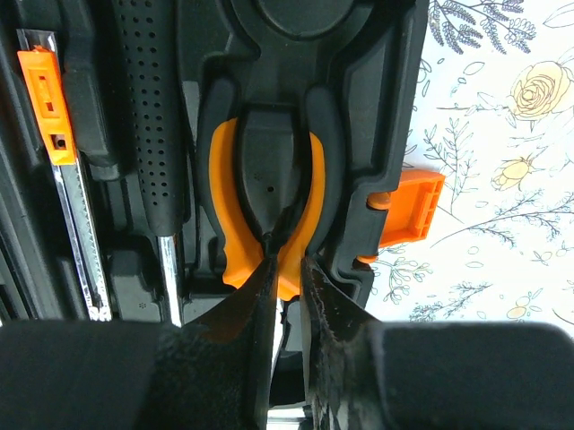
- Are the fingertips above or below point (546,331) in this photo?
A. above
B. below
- A
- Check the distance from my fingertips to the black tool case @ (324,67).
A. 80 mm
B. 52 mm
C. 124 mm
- A
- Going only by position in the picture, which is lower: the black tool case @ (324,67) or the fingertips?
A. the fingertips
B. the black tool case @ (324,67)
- A
